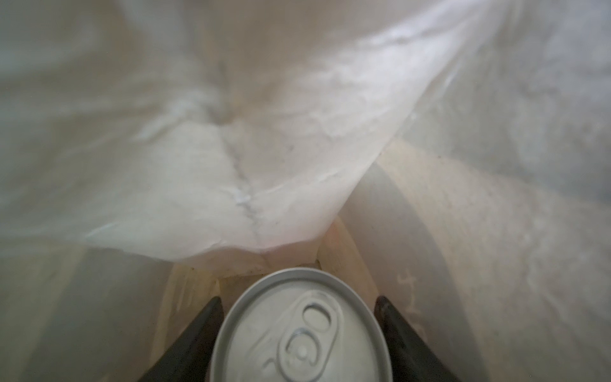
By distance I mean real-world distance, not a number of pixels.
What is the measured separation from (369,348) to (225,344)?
4.5cm

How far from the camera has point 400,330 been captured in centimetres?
7.3

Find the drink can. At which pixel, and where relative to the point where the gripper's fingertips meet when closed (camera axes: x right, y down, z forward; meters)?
[299, 347], offset (0.001, -0.006, -0.030)

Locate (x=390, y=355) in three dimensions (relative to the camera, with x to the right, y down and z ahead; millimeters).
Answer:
(32, 56, 77)

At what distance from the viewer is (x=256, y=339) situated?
0.217ft

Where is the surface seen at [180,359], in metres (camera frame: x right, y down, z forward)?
(-0.035, 0.047, 0.062)

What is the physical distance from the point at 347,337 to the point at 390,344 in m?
0.020

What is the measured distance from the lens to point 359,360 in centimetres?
6.6

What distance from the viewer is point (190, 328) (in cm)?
7.4

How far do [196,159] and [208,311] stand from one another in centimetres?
5.9

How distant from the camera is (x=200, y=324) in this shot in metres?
0.076

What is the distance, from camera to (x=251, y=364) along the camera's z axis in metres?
0.065

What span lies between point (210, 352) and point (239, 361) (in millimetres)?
21

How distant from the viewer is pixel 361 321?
71mm

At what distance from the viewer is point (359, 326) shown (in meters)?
0.070
